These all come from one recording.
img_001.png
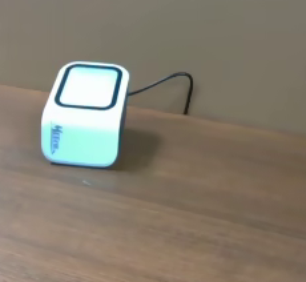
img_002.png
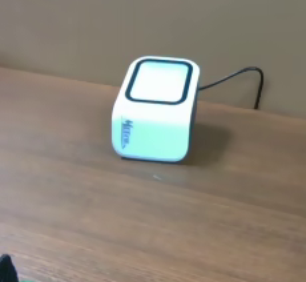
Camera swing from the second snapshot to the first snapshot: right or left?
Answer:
right
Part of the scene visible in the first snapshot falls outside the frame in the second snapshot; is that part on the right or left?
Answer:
right
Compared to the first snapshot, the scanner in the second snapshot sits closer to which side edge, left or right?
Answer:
right
